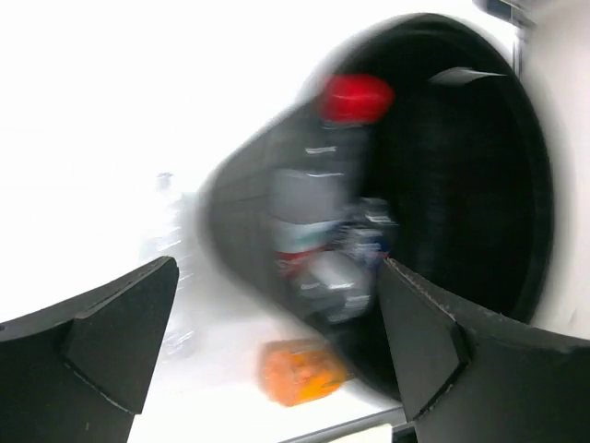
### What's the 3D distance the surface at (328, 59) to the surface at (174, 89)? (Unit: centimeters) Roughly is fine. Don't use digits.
Twenty centimetres.

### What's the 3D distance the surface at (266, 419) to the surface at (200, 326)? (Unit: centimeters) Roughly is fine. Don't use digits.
Fifteen centimetres.

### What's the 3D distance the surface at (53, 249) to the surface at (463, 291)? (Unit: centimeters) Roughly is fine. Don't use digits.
Thirty-nine centimetres.

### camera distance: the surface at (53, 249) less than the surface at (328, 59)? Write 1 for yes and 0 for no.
1

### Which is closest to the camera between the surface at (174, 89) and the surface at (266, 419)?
The surface at (174, 89).

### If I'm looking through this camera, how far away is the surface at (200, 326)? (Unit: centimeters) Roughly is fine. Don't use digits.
Forty-one centimetres.

